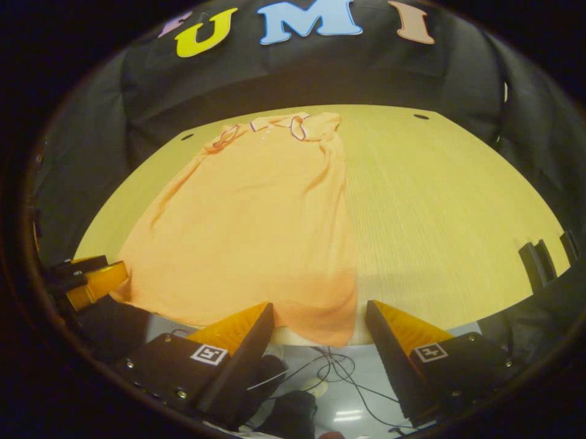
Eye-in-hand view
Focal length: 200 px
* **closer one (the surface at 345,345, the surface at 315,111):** the surface at 345,345
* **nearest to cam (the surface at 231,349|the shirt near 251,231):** the surface at 231,349
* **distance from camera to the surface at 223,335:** 9.3 centimeters
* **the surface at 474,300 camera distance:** 10.5 centimeters
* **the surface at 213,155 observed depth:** 39.4 centimeters
